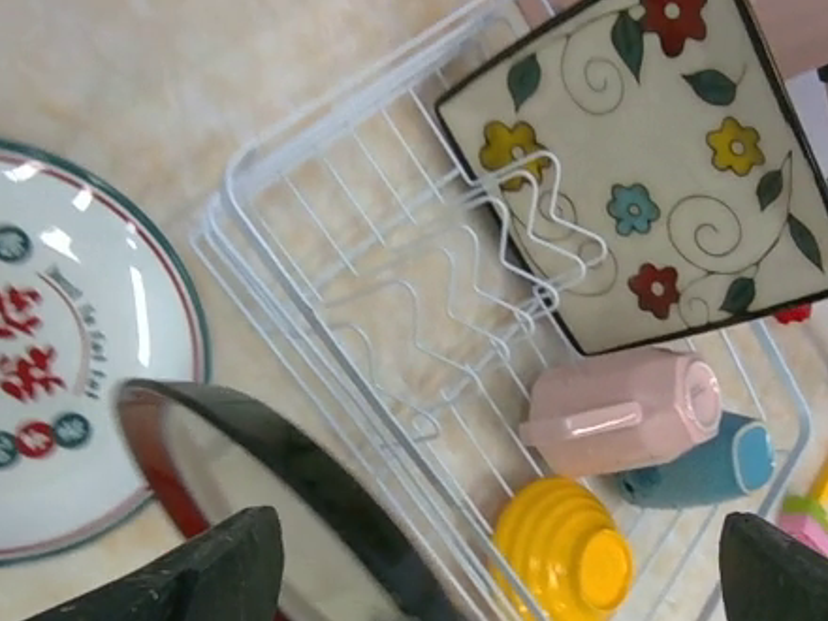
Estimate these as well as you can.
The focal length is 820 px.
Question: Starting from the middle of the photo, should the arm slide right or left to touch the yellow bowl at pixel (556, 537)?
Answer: right

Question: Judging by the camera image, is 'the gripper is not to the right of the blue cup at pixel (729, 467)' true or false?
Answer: true

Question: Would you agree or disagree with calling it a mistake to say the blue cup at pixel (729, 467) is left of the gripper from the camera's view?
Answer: agree

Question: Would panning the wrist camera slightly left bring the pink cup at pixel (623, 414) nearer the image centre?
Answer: no

